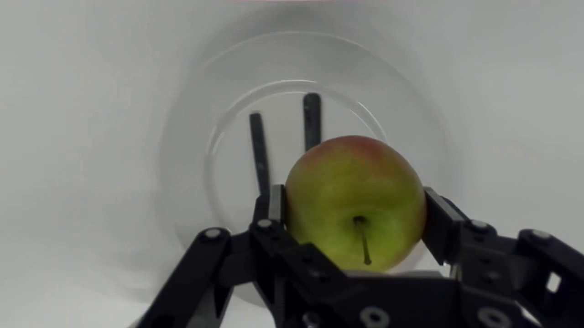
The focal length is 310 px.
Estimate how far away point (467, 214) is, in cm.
29.1
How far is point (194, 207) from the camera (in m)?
0.306
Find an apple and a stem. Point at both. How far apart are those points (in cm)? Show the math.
Apple: pixel (356, 197), depth ≈ 13.3 cm
Stem: pixel (359, 220), depth ≈ 14.0 cm
Gap across the image ≈ 1.1 cm
Depth gap = 14.0 - 13.3 = 0.7 cm
Straight-line distance = √(gap across the image² + depth gap²) = √(1.1² + 0.7²) = 1.3 cm
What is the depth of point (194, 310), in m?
0.080
